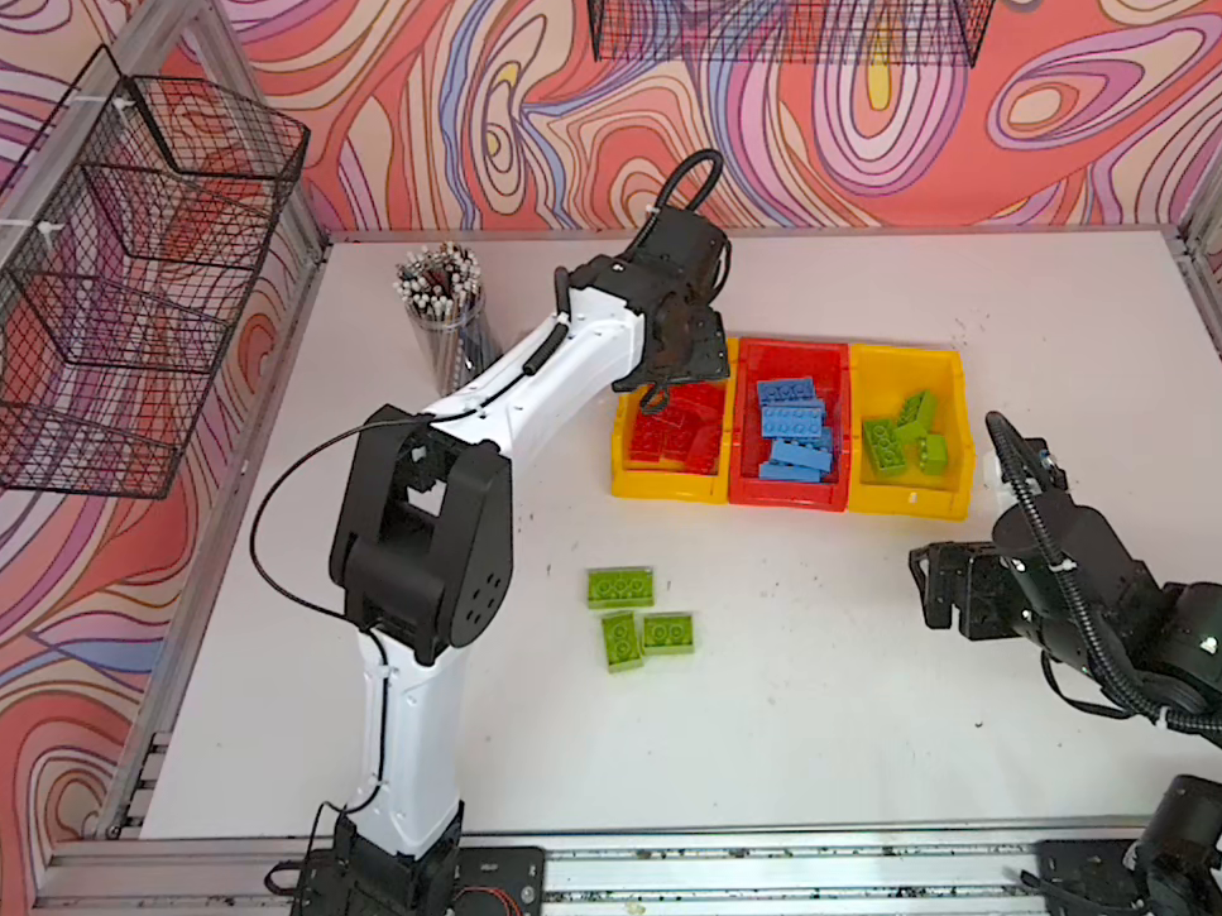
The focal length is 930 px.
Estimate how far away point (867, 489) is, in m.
0.948
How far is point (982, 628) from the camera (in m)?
0.683
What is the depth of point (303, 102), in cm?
112.7
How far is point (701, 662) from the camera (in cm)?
87.8
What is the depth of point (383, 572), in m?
0.536
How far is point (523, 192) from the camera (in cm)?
123.4
